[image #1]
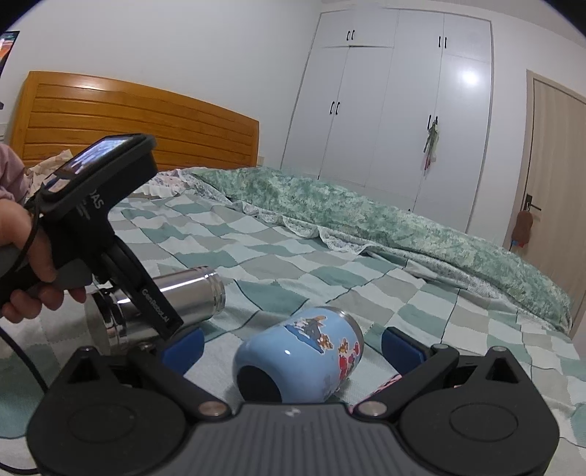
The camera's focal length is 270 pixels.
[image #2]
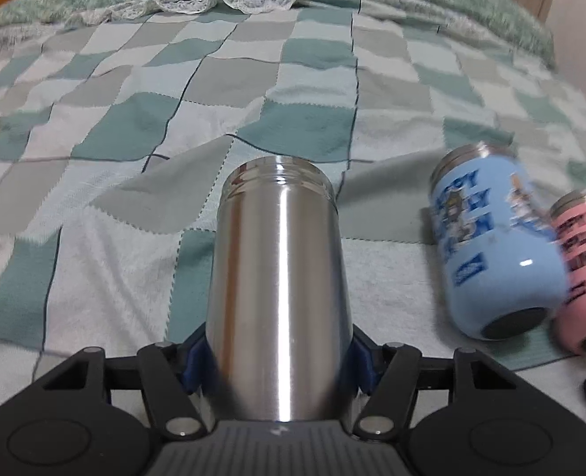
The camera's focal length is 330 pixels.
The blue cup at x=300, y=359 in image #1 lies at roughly 0.193 meters from the camera.
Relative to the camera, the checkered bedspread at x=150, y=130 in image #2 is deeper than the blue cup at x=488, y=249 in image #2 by 0.134 meters.
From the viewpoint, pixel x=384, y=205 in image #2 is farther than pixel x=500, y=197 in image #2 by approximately 0.085 meters.
